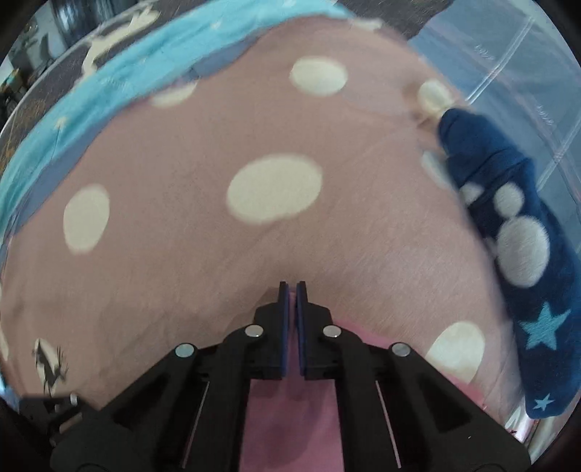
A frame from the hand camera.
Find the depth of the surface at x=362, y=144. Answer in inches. It's about 7.3 in away.
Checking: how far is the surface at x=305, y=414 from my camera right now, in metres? Depth: 0.094 m.
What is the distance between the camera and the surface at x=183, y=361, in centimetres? Around 6.2 cm.
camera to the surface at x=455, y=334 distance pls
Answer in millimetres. About 116 mm.
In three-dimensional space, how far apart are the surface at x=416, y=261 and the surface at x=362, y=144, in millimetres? Roughly 113 mm.
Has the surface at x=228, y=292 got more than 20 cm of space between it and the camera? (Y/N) N.
